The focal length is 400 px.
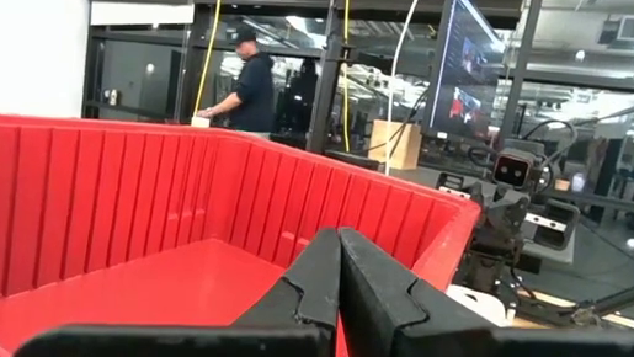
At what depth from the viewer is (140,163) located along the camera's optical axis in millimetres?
539

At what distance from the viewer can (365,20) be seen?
321.2cm

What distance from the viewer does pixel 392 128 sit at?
1.39 meters

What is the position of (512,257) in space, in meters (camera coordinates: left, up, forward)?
(-0.345, -0.141, 0.717)

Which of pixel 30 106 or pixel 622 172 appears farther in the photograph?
pixel 30 106

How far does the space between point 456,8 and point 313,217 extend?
678mm

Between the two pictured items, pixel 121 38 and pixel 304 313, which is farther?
pixel 121 38

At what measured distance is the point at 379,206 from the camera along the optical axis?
1.996 ft

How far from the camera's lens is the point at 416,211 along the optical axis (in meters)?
0.58

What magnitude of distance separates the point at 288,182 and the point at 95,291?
32.7 cm

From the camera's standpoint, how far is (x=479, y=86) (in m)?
1.24

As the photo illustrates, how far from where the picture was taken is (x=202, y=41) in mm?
3843

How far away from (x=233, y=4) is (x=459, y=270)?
11.577 ft

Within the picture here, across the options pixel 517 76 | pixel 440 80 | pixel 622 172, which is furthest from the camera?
pixel 622 172

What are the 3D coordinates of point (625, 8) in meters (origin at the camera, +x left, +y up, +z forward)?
(-2.212, 1.224, 2.938)

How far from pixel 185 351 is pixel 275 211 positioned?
0.66 metres

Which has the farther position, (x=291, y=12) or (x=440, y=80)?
(x=291, y=12)

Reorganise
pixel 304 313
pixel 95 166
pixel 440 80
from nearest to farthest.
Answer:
pixel 304 313 < pixel 95 166 < pixel 440 80

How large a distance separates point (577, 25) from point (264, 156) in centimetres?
328.8

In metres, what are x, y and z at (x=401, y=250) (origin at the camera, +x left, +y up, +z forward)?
(-0.125, -0.106, 0.594)

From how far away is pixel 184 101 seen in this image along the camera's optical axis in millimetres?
3851

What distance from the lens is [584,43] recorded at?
9.963ft

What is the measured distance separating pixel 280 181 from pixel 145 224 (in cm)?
22.5
